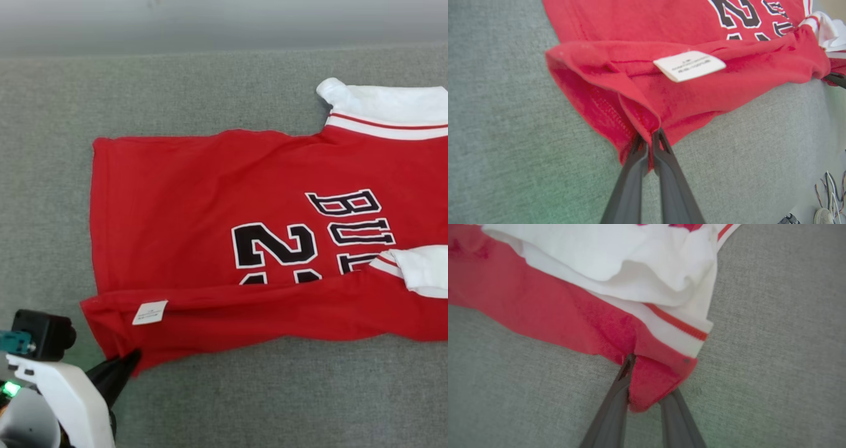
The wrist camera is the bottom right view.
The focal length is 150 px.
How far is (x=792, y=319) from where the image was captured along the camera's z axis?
0.336 ft

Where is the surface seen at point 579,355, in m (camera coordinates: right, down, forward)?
(-0.043, 0.014, 0.099)

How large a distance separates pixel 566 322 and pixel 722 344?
0.100 metres

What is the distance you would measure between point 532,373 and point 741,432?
0.453 ft

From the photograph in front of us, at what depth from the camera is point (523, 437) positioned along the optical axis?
0.311 ft

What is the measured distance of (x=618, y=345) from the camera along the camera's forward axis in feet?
0.298

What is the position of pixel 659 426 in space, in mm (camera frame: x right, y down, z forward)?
(8, 56, 92)

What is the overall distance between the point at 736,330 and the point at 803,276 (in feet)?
0.245

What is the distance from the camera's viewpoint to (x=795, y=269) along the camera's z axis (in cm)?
11.1

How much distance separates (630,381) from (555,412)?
6.1 centimetres

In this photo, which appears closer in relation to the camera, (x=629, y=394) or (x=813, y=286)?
(x=629, y=394)

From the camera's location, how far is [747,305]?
10.4 cm

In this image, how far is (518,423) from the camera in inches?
3.77

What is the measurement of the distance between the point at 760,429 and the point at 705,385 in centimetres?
4.3

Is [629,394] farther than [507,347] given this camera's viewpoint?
No

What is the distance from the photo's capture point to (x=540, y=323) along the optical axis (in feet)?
0.308

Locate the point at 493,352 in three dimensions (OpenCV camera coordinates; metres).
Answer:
(-0.105, 0.012, 0.102)

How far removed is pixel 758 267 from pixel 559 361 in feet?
0.514

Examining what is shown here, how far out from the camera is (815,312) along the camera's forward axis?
0.340 ft

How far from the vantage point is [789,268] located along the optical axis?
0.111 meters

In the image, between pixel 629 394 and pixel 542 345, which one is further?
pixel 542 345
